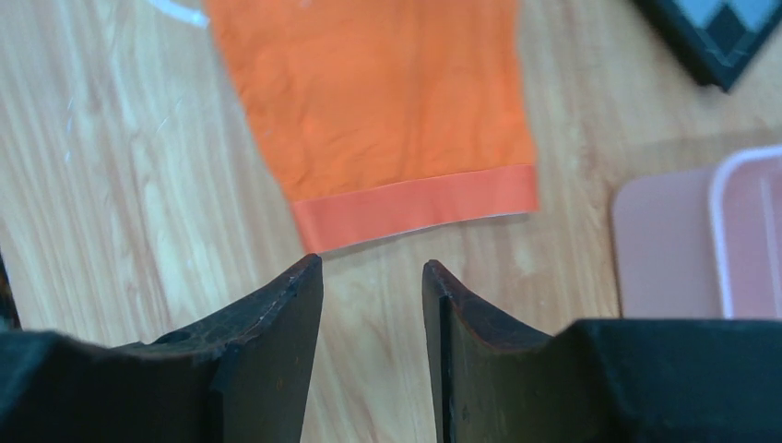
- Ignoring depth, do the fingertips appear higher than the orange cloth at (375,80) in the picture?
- No.
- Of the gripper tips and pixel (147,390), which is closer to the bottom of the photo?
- Pixel (147,390) is nearer the bottom of the photo than the gripper tips.
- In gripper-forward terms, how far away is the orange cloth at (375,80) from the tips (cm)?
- 13.7 centimeters in the pointing direction.
